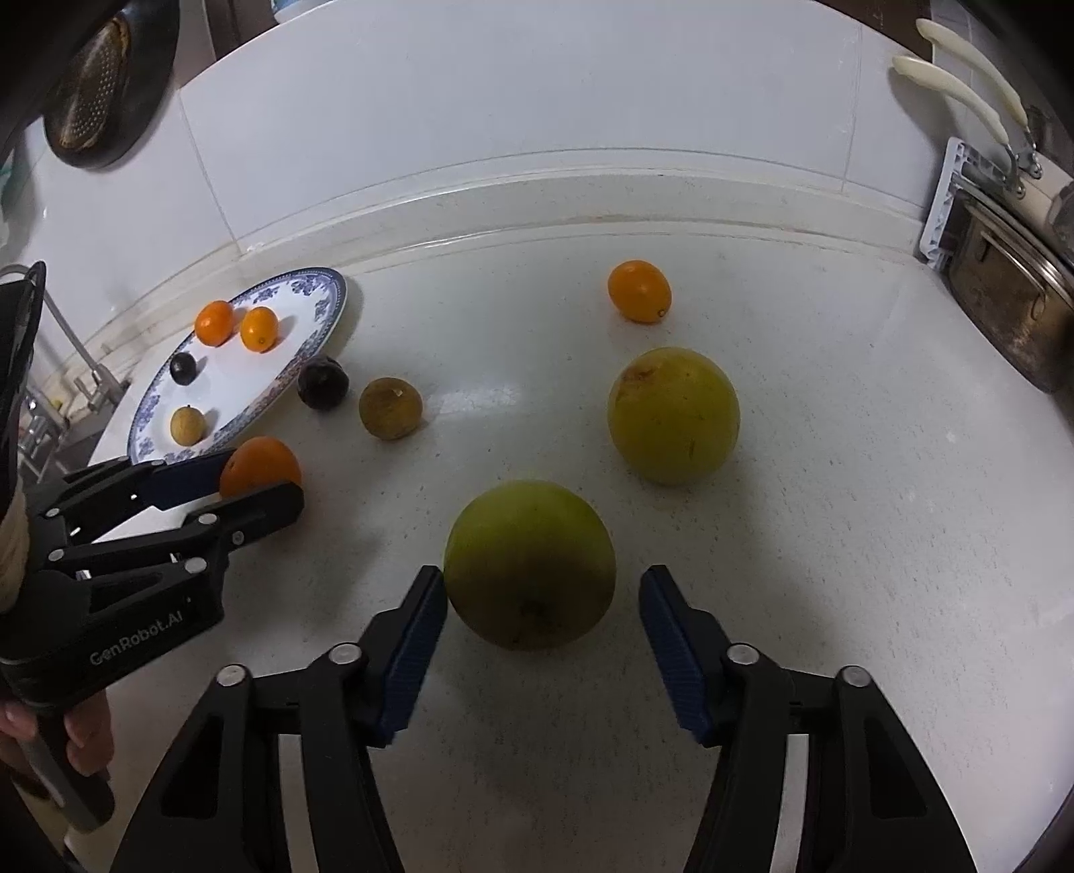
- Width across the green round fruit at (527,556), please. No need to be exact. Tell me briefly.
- I'd estimate 45 millimeters.
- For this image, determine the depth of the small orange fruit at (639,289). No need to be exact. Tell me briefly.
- 198 millimeters, roughly.
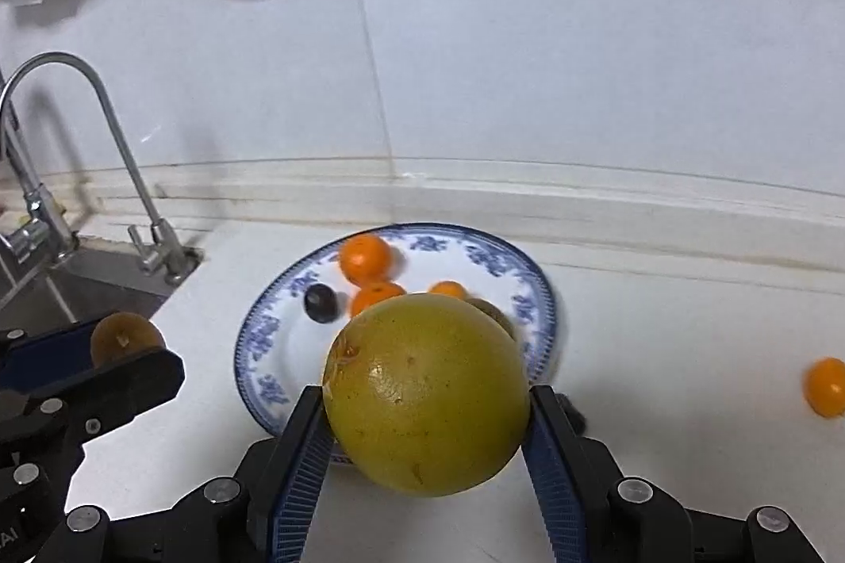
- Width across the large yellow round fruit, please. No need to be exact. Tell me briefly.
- I'd estimate 46 millimeters.
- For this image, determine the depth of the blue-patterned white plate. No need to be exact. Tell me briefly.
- 326 millimeters, roughly.
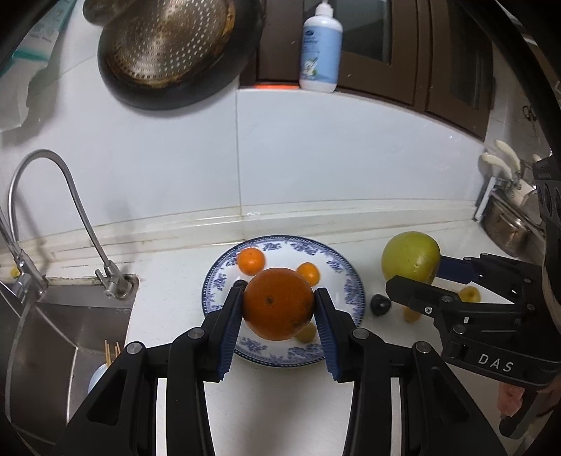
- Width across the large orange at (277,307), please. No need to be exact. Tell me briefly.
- I'd estimate 37 millimeters.
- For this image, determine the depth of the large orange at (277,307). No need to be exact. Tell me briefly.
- 102 millimeters, roughly.
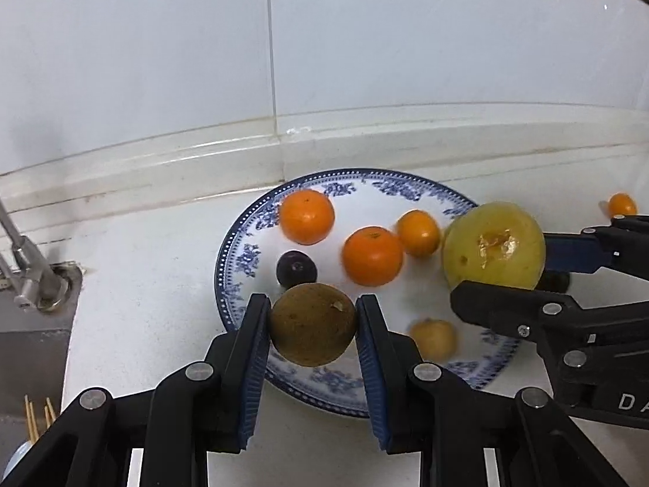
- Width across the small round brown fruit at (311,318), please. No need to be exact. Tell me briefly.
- I'd estimate 26 millimeters.
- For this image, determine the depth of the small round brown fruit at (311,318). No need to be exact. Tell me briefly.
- 101 millimeters, roughly.
